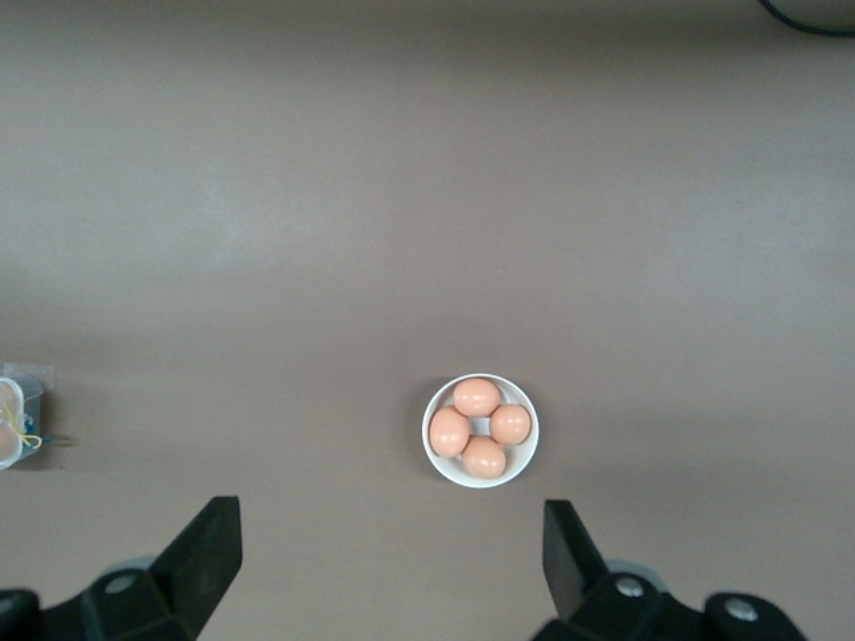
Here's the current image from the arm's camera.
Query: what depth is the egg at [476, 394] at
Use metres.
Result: 0.523 metres.
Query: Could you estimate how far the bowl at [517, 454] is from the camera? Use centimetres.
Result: 53.4 centimetres.
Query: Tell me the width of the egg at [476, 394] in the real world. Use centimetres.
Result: 4.8 centimetres.
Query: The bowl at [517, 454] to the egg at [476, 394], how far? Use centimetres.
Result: 7.8 centimetres.
